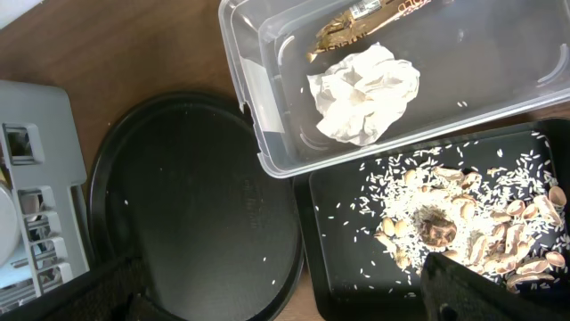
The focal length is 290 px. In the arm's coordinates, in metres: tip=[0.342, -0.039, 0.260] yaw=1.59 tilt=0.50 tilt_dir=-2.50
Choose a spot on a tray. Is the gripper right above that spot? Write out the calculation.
Tray: at (353, 297)
Going straight down, the gripper lands at: (350, 182)
Offset right in the image ≈ 0.004 m
Offset up in the image ≈ -0.142 m
Image right, in the arm's axes = (cos(yaw), sin(yaw)) = (cos(1.59), sin(1.59)) = (-0.019, 1.000)
Image up, in the arm's axes = (-sin(yaw), cos(yaw)) = (-1.000, -0.019)
Move = offset right × image right + offset up × image up = 0.004 × (-0.019, 1.000) + (-0.142) × (-1.000, -0.019) = (0.142, 0.007) m
Target = tip + move = (0.342, -0.039) + (0.142, 0.007) = (0.484, -0.032) m
Distance to move = √(0.142² + 0.007²) = 0.142 m
Lined up (within 0.02 m)? 0.142 ≥ 0.02, so no
